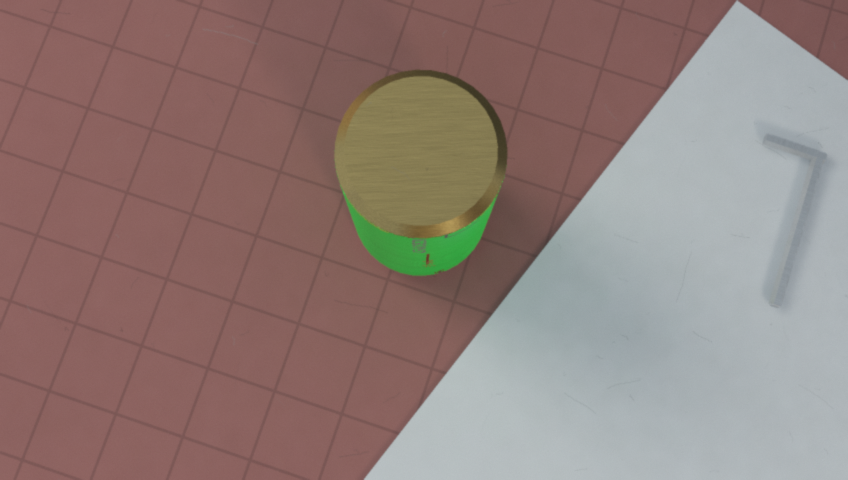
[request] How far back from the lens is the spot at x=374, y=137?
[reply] 373 mm
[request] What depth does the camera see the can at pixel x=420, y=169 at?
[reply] 371 mm
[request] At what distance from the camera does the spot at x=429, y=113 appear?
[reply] 375 mm
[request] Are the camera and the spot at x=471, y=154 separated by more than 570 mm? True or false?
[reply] false
